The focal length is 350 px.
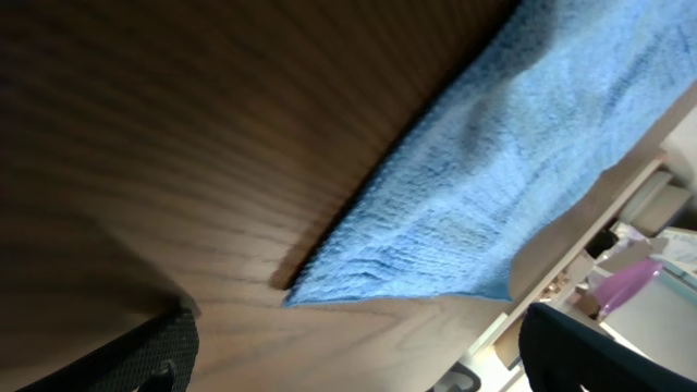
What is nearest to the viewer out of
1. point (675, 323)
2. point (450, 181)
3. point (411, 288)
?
point (450, 181)

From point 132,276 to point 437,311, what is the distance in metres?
0.284

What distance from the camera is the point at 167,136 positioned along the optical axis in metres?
0.064

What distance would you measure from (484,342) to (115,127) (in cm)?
118.3

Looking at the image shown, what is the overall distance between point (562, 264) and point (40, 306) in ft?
3.824

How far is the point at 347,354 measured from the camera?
223 millimetres

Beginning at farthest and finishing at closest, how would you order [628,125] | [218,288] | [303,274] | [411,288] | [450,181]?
[628,125]
[411,288]
[450,181]
[303,274]
[218,288]

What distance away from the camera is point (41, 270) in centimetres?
6.5

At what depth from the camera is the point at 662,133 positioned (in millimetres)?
591

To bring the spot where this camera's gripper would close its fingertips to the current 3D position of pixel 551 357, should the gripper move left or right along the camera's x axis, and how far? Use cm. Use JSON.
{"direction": "right", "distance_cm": 4.2}

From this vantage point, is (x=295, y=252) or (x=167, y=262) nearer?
(x=167, y=262)

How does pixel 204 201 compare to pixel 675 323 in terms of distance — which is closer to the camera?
pixel 204 201

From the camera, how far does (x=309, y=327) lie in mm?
158

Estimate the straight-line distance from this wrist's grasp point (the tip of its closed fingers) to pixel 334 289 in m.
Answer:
0.046

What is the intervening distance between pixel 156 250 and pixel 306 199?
0.131ft

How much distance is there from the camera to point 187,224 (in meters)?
0.080

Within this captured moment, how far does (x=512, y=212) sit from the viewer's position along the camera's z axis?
0.231 metres

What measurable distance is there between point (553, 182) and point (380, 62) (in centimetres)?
22.8

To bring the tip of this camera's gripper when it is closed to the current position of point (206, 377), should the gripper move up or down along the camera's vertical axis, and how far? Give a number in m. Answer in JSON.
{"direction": "down", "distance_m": 0.032}

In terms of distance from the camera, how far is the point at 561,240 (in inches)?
24.91

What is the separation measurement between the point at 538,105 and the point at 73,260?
16.7 centimetres

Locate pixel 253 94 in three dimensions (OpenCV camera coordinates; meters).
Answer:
(-0.019, -0.020, 0.070)

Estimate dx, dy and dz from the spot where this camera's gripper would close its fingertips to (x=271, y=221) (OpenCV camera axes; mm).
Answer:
(-21, -27, 2)

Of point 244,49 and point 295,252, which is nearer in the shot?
point 244,49

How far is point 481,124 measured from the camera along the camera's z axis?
5.19 inches

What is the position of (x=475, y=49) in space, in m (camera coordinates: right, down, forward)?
(0.038, -0.045, 0.107)

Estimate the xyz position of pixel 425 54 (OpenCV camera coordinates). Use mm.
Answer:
(20, -38, 94)
